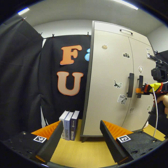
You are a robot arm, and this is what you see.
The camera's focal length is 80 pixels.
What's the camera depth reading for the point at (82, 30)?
Roughly 93.8 centimetres.
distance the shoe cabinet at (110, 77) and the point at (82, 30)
Roughly 113.6 centimetres.
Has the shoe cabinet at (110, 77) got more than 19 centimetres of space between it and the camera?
Yes.
